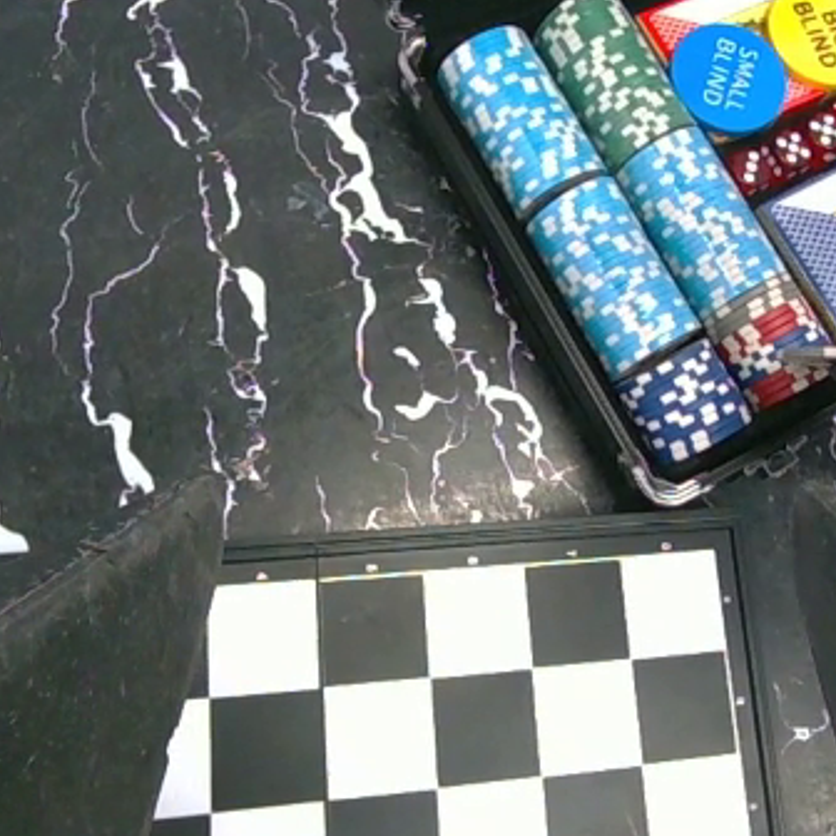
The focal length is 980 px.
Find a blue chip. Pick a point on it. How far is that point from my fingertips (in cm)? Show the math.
Where the fingertips would meet: at (504, 507), depth ≈ 14.9 cm
Blue chip: at (730, 80), depth ≈ 39.8 cm
Forward = object depth - fingertip depth = 39.8 - 14.9 = 24.9 cm
Right of the fingertips ≈ 8.9 cm
Down from the fingertips ≈ -14.4 cm
Total distance = sqrt(forward^2 + right^2 + down^2) = sqrt(24.9^2 + 8.9^2 + (-14.4)^2) = 30.1 cm
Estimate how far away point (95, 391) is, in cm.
36.0
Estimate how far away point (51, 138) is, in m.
0.383
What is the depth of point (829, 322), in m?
0.380
